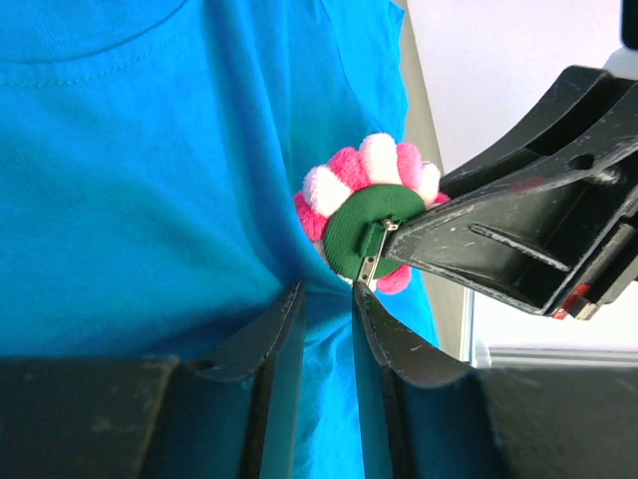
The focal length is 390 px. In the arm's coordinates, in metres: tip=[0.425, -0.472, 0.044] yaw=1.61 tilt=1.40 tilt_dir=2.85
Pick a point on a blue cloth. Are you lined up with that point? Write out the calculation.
Blue cloth: pixel (164, 125)
Spot straight below the gripper: (326, 290)
Gap right in the picture ≈ -0.074 m
Gap up in the picture ≈ 0.033 m
Picture right, in the arm's axes = (cos(yaw), sin(yaw)) = (cos(1.61), sin(1.61)) = (-0.039, 0.999)
Picture up, in the arm's axes = (-sin(yaw), cos(yaw)) = (-0.999, -0.039)
Move = gap right × picture right + gap up × picture up = -0.074 × (-0.039, 0.999) + 0.033 × (-0.999, -0.039) = (-0.030, -0.075) m
New position = tip + move = (0.425, -0.472) + (-0.030, -0.075) = (0.395, -0.547) m
Length of the move = √((-0.030)² + (-0.075)²) = 0.081 m
Lined up (within 0.02 m)? 0.081 ≥ 0.02, so no
